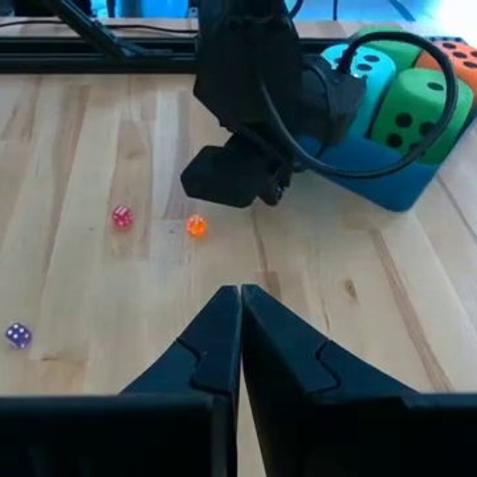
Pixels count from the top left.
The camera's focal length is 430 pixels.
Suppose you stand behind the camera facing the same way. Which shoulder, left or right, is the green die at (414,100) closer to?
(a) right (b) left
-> (a) right
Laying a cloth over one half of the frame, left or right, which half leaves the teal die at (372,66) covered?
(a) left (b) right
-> (b) right
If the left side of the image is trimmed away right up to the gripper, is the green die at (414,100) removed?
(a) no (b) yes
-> (a) no
